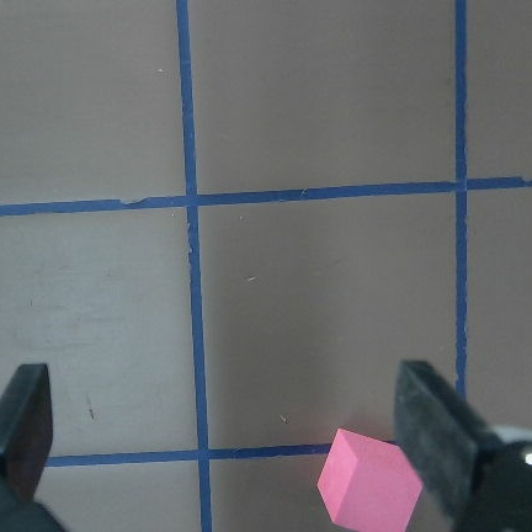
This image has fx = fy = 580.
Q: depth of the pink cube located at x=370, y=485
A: About 46.0 cm.
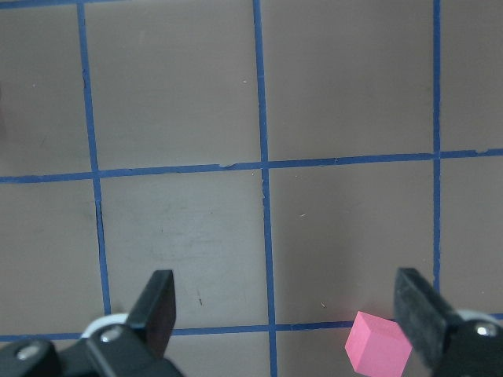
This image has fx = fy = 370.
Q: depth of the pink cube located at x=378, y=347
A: About 46.0 cm.
